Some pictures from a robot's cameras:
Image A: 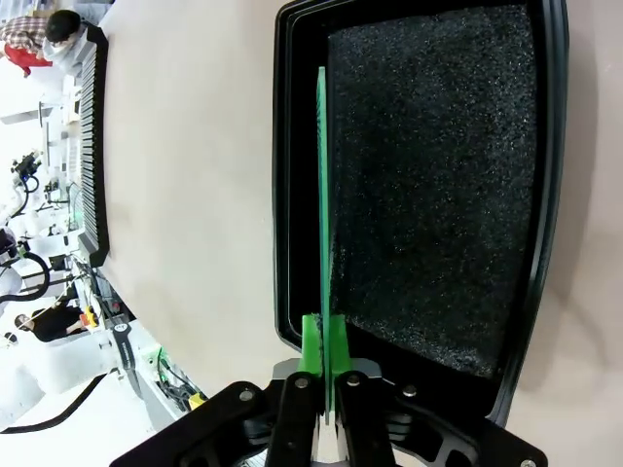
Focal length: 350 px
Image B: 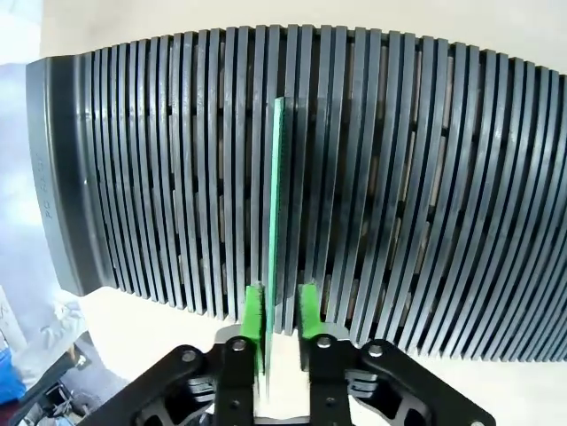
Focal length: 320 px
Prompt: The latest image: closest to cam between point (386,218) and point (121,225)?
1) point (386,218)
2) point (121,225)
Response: 1

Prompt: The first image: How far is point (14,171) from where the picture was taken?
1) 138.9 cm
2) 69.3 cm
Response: 1

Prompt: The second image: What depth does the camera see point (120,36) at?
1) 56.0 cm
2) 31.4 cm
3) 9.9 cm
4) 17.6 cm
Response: 4

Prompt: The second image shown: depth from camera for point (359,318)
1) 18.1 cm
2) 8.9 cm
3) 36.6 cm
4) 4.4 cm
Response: 1

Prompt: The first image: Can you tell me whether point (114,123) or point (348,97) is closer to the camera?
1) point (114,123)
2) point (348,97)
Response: 2

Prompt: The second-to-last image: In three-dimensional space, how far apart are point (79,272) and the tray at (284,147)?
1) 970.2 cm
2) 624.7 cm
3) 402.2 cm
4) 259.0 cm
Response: 4

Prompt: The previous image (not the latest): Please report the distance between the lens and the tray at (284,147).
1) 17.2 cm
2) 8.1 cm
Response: 1

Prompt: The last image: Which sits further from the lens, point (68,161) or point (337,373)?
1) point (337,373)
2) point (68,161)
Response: 2

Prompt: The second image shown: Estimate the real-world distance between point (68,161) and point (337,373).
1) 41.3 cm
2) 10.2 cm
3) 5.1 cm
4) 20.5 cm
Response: 4

